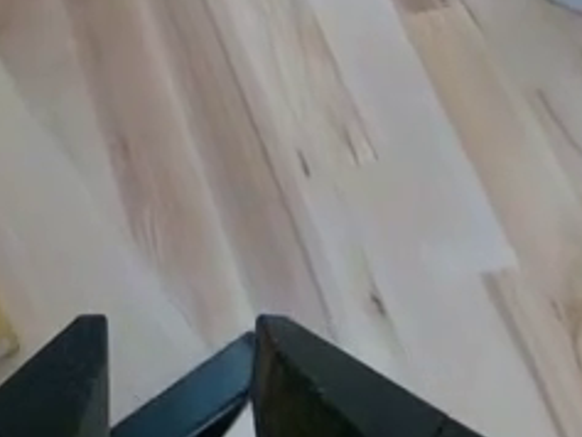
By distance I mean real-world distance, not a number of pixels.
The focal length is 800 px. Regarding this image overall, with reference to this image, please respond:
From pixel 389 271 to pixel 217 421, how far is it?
23.0 centimetres

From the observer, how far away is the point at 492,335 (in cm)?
40.4

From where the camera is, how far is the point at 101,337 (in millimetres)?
94

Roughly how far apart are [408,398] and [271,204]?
1.063 ft

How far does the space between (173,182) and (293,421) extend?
1.050ft

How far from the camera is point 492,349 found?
401 millimetres

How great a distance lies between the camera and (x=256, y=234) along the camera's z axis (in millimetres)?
399

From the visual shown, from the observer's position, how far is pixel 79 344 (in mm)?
91

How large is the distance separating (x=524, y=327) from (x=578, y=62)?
159 mm

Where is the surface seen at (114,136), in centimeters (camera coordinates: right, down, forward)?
(-9.1, -4.2, 40.3)

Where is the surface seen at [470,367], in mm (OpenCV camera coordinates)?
(79, 69, 395)

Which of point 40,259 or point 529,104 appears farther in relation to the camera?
point 529,104

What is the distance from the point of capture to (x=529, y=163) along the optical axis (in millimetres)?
446

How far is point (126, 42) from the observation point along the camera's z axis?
42.7 centimetres

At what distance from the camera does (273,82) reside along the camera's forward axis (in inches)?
17.11

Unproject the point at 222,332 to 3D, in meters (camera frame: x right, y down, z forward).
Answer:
(-0.033, 0.053, 0.376)

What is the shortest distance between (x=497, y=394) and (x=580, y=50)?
8.01 inches

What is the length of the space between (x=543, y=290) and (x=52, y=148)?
27.2 cm

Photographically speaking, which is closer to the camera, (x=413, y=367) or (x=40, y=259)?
(x=40, y=259)

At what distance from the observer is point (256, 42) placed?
1.453ft
